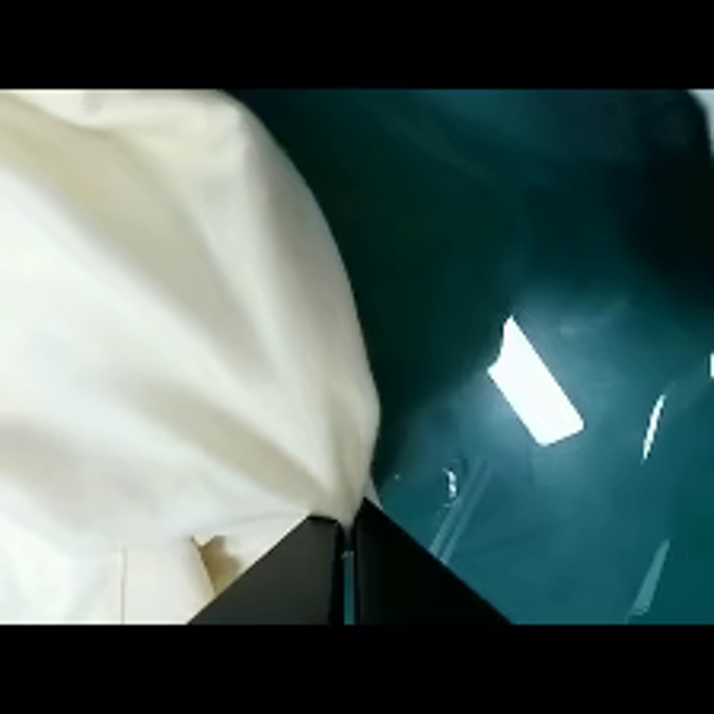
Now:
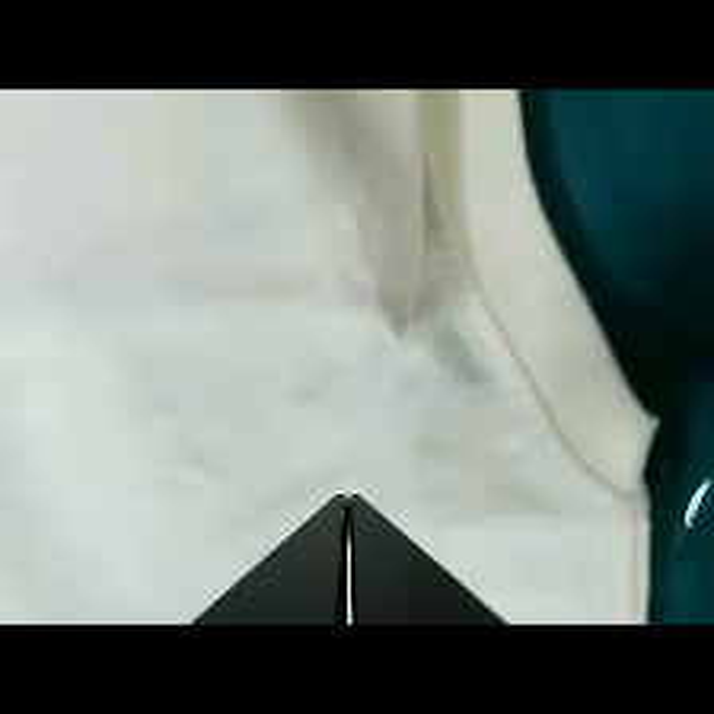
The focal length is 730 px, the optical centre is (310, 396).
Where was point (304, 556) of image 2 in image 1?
on the gripper
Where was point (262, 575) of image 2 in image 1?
on the gripper
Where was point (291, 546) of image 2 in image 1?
on the gripper
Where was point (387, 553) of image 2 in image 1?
on the gripper
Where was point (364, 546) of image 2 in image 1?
on the gripper
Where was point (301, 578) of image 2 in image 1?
on the gripper
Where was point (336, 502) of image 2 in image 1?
on the gripper
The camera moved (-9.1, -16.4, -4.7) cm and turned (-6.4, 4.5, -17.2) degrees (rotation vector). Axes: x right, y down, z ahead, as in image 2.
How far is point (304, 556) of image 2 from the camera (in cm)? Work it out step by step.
In image 1: it moves with the camera, so can't triangulate
Depth by eye ≈ 13.1 cm
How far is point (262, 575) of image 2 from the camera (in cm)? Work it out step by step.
In image 1: it moves with the camera, so can't triangulate
Depth by eye ≈ 12.3 cm
